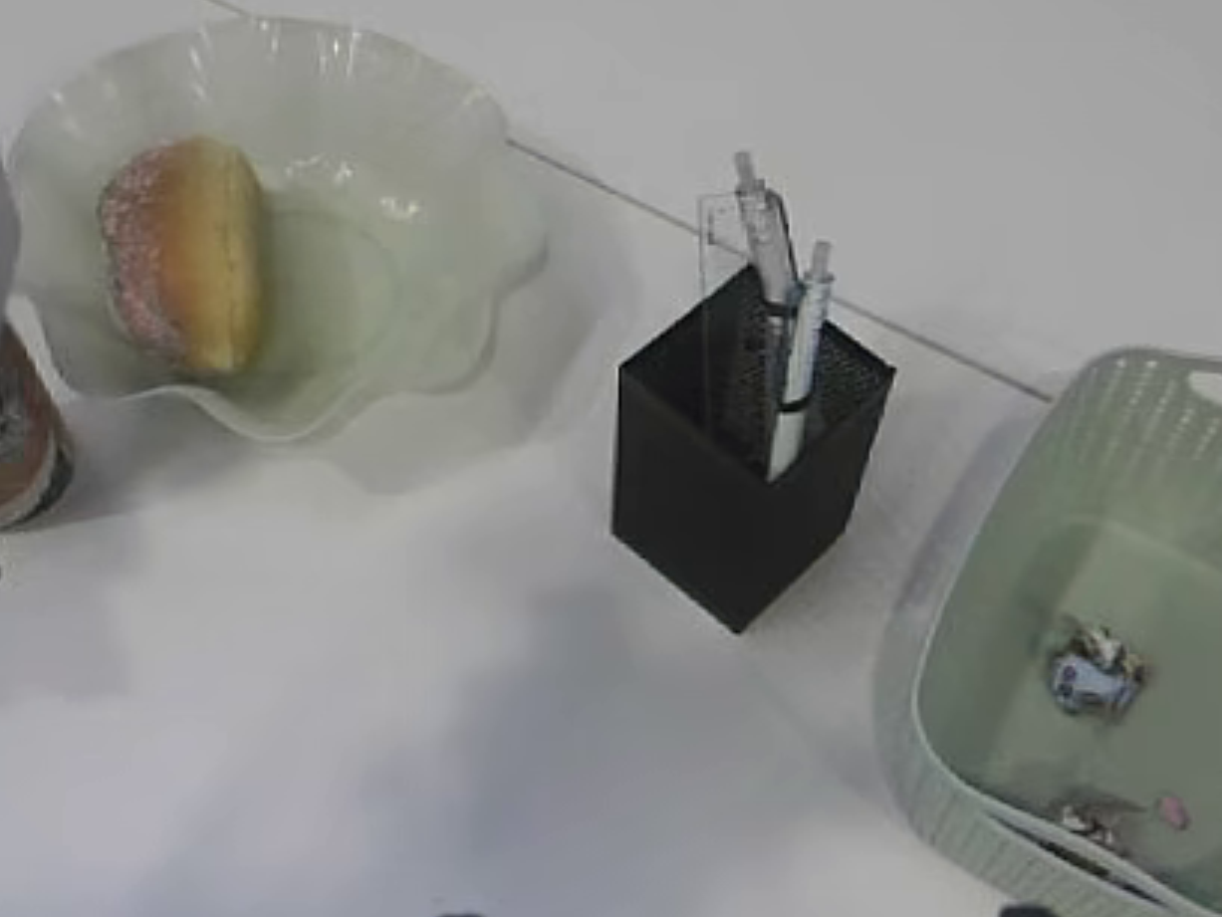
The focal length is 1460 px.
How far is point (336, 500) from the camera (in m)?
0.605
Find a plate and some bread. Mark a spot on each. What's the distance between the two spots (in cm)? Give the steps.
Plate: at (276, 225), depth ≈ 66.7 cm
Bread: at (189, 249), depth ≈ 58.4 cm
Difference in the image plane ≈ 3.4 cm
Depth difference = 66.7 - 58.4 = 8.3 cm
Total distance = √(difference in the image plane² + depth difference²) = √(3.4² + 8.3²) = 9.0 cm
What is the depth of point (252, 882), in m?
0.528
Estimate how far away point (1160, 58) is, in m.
0.766
